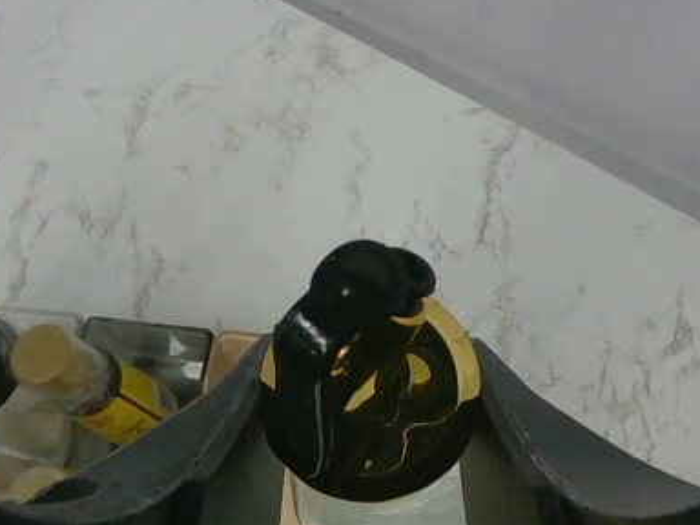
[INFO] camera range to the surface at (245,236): 20 in
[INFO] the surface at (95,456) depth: 17 in
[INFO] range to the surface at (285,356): 5 in
